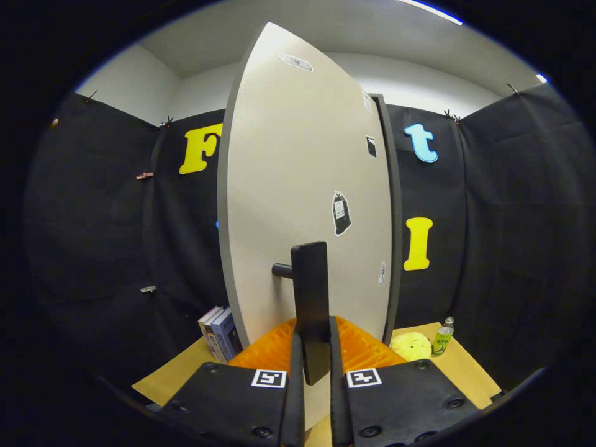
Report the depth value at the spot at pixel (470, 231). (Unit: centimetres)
77.9 centimetres.
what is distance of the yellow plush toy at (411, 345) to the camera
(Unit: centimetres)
43.5 centimetres.
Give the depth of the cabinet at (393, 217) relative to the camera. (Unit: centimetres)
34.5 centimetres.
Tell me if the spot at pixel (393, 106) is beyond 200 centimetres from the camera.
No.
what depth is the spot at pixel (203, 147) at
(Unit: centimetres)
94.2 centimetres.
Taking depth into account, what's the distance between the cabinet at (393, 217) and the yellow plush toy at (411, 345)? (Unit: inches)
18.6 inches.
